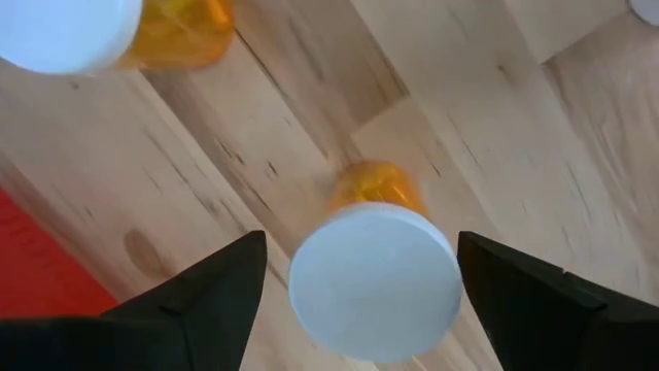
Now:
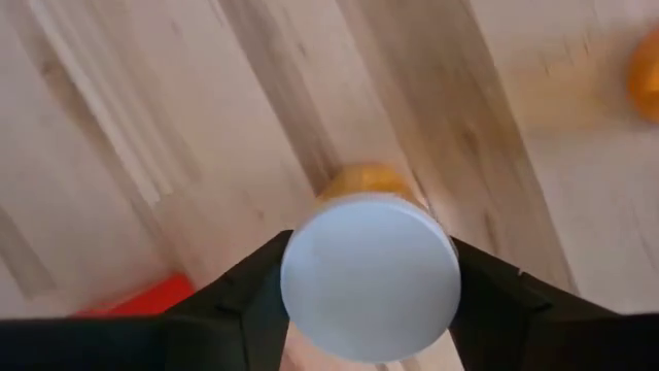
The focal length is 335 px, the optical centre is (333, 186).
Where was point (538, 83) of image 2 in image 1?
out of view
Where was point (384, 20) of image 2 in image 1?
out of view
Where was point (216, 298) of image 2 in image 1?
on the gripper
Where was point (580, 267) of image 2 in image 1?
[393, 56]
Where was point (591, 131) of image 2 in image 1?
out of view
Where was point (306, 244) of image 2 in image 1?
moved
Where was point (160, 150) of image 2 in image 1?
out of view
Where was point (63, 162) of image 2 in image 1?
out of view
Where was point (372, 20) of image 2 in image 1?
out of view
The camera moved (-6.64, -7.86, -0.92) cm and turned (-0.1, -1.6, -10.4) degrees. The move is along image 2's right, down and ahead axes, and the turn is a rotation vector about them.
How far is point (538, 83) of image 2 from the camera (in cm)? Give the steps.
Match in image 1: out of view, so can't triangulate
Depth by eye ≈ 12.3 cm
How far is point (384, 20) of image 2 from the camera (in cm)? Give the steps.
Match in image 1: out of view, so can't triangulate
Depth by eye ≈ 12.9 cm
